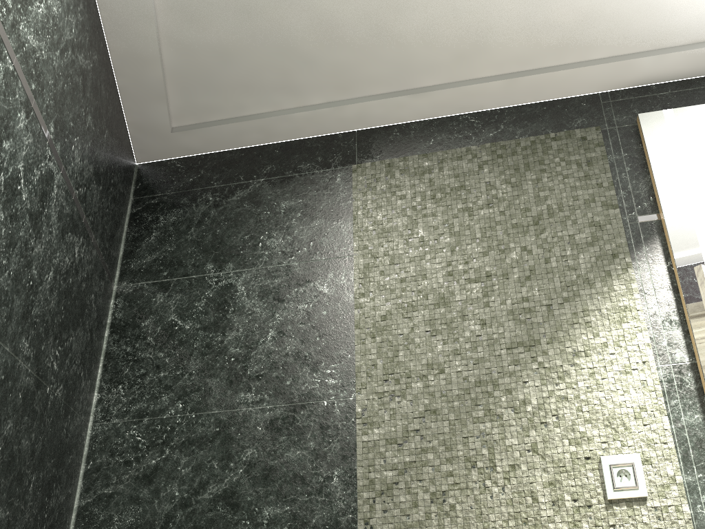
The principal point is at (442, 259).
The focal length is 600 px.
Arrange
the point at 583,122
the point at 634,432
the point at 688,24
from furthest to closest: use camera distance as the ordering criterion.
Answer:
the point at 583,122
the point at 688,24
the point at 634,432

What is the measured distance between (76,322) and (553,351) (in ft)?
5.28

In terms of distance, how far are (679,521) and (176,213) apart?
226cm

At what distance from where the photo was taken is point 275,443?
2.12m

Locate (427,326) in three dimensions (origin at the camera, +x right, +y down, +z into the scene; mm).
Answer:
(-57, 243, 2209)

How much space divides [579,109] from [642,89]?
0.89ft

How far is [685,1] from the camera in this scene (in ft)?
7.04

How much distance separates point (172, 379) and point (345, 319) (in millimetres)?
699

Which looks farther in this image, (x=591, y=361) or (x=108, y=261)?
(x=108, y=261)

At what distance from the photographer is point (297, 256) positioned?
95.5 inches

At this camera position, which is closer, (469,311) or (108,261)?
(469,311)

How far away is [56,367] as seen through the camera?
1827 millimetres

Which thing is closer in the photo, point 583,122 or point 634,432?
point 634,432

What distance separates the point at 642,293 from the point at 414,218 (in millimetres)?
914

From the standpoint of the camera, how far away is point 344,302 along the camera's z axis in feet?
7.56

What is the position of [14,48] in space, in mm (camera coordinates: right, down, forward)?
(-965, -477, 1357)

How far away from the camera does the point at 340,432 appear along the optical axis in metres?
2.10

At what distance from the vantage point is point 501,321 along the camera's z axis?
2.17 m

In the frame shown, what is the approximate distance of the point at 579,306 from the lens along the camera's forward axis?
215 cm

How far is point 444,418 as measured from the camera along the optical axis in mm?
2061

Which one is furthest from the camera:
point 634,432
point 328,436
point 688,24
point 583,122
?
point 583,122

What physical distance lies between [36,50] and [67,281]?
0.72 metres

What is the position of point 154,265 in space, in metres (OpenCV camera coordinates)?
(-1.21, 0.02, 2.52)
